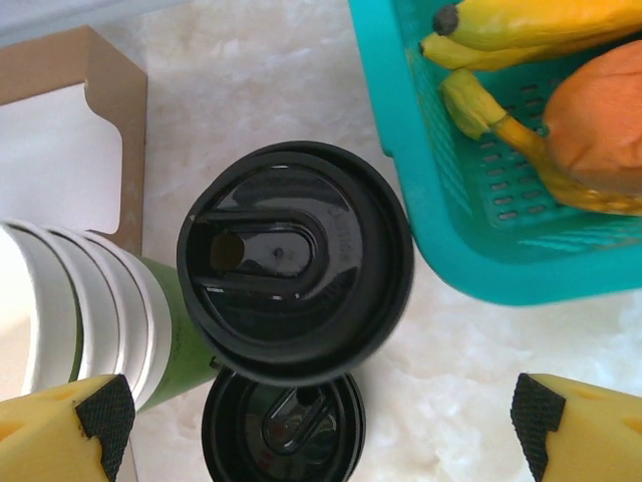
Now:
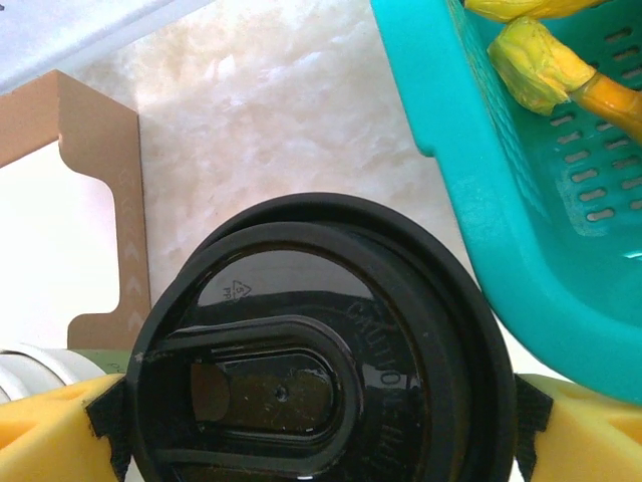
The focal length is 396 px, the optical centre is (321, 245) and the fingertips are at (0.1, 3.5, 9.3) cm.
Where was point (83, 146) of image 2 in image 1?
[104, 93]
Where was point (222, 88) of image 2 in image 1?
[225, 65]
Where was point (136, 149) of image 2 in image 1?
[144, 104]
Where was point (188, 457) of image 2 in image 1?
[211, 283]
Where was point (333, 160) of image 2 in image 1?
[311, 135]
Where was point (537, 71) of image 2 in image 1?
[468, 108]
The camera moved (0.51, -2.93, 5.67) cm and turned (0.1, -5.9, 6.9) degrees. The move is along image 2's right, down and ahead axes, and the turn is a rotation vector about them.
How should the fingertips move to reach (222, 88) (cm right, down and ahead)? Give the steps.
Match in image 1: (225, 65)
Lens distortion: small
Without the rotation = (225, 65) rotated by (-0.1, 5.9, -6.9) degrees = (247, 80)
Shift in x = 247 − 222 = 25 px
Pixels from centre = 247 − 321 = -74 px
Depth = (focal length × move right − pixels from centre × move ahead) ÷ shift = (396 × 0.51 − (-74) × 5.67) ÷ 25 = (201.96 − (-419.58)) ÷ 25 = 621.54 ÷ 25 = 24.9 cm
Right of the camera = (x − centre x) × depth ÷ focal length = (222 − 321) × 24.9 ÷ 396 = -6.2 cm
Down from the camera = (y − centre y) × depth ÷ focal length = (88 − 245) × 24.9 ÷ 396 = -9.9 cm
From the fingertips = (right, down, depth) − fingertips = (-6.2, -9.9, 24.9) − (0.1, 3.5, 9.3) = (-6.3, -13.4, 15.6) cm
Between the fingers? no
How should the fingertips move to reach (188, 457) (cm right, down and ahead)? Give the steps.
Match in image 1: (211, 283)
Lens distortion: small
Without the rotation = (211, 283) rotated by (-0.1, 5.9, -6.9) degrees = (259, 293)
Shift in y = 293 − 457 = -164 px
Pixels from centre = 293 − 245 = 48 px
Depth = (focal length × move down − pixels from centre × move ahead) ÷ shift = (396 × (-2.93) − 48 × 5.67) ÷ (-164) = (-1160.28 − 272.16) ÷ (-164) = -1432.44 ÷ (-164) = 8.7 cm
Right of the camera = (x − centre x) × depth ÷ focal length = (188 − 321) × 8.7 ÷ 396 = -2.9 cm
Down from the camera = (y − centre y) × depth ÷ focal length = (457 − 245) × 8.7 ÷ 396 = 4.7 cm
From the fingertips = (right, down, depth) − fingertips = (-2.9, 4.7, 8.7) − (0.1, 3.5, 9.3) = (-3.0, 1.2, -0.6) cm
Between the fingers? maybe
